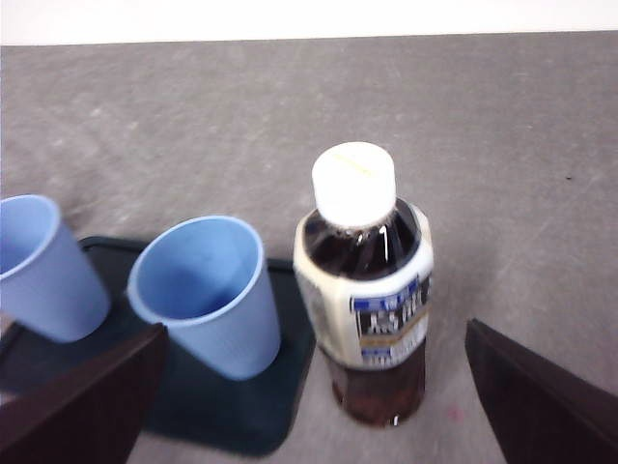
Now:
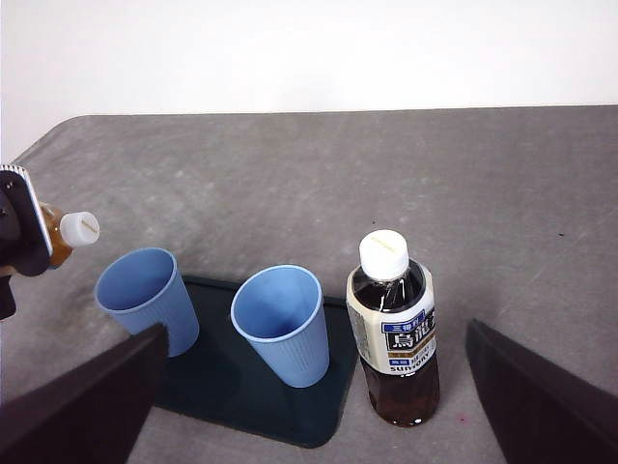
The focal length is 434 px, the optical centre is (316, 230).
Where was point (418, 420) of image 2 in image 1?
[397, 418]
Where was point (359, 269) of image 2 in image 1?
[314, 213]
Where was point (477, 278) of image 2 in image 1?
[468, 233]
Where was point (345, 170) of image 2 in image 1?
[303, 106]
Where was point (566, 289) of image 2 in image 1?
[579, 244]
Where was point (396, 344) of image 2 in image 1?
[372, 329]
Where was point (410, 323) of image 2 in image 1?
[396, 296]
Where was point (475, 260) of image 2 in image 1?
[464, 211]
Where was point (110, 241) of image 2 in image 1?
[2, 194]
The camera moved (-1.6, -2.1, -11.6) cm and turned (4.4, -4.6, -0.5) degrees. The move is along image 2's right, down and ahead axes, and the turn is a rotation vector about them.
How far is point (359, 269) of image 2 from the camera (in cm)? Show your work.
Same point in image 1: (314, 213)
Lens distortion: small
With the camera's turn undone = (314, 213) rotated by (-4.4, 4.6, 0.5) degrees = (349, 246)
Disparity in y = 246 - 269 = -23 px
Pixels from centre = 246 - 230 = 16 px
Depth = (focal length · move down - pixels from centre · move ahead) / disparity = (434 · (-2.1) - 16 · (-11.6)) / (-23) = (-911.4 - (-185.6)) / (-23) = -725.8 / (-23) = 31.6 cm
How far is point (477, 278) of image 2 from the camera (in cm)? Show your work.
Same point in image 1: (468, 233)
Lens distortion: small
With the camera's turn undone = (468, 233) rotated by (-4.4, 4.6, 0.5) degrees = (509, 269)
Disparity in x = 509 - 477 = 32 px
Pixels from centre = 509 - 316 = 193 px
Depth = (focal length · move right - pixels from centre · move ahead) / disparity = (434 · (-1.6) - 193 · (-11.6)) / 32 = (-694.4 - (-2238.8)) / 32 = 1544.4 / 32 = 48.3 cm
